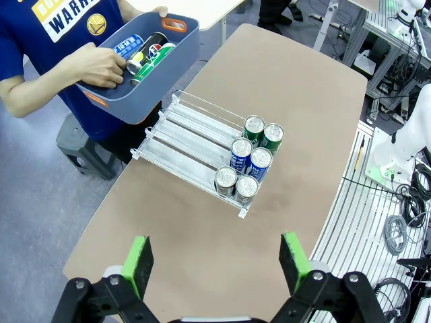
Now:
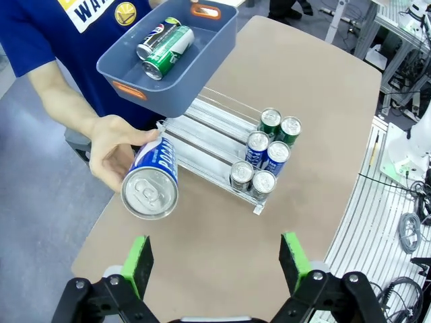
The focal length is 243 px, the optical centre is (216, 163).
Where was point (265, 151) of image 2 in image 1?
[248, 156]
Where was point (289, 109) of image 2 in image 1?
[273, 115]
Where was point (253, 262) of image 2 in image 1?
[238, 264]
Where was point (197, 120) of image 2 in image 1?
[184, 127]
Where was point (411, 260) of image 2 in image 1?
[398, 261]
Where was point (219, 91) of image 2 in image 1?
[206, 99]
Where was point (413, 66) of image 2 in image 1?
[403, 71]
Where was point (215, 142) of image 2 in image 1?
[201, 149]
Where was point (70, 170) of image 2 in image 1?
[61, 175]
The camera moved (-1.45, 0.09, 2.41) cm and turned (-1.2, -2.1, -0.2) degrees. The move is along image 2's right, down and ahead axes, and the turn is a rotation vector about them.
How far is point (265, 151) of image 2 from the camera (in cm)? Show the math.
Same point in image 1: (248, 156)
Lens distortion: small
With the camera's turn undone = (248, 156) rotated by (1.2, 2.1, 0.2) degrees = (257, 151)
Disparity in x = 257 - 265 = -8 px, too small to triangulate
Depth by eye: about 54.9 cm
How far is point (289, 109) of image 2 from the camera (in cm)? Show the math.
Same point in image 1: (273, 115)
Lens distortion: small
With the camera's turn undone = (273, 115) rotated by (1.2, 2.1, 0.2) degrees = (283, 109)
Disparity in x = 283 - 289 = -6 px, too small to triangulate
Depth by eye: about 73.2 cm
